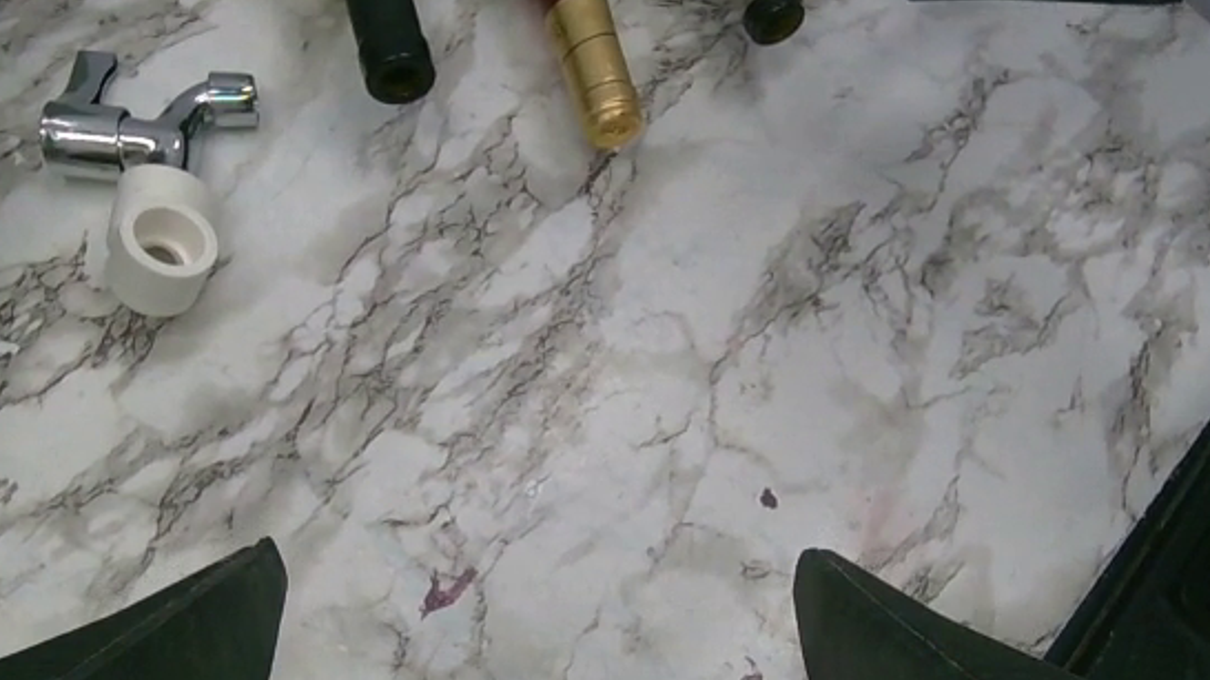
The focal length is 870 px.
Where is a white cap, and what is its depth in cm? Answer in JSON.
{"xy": [162, 244], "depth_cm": 32.3}
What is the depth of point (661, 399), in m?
0.391
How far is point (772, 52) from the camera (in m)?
0.460
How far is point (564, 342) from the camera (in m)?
0.389
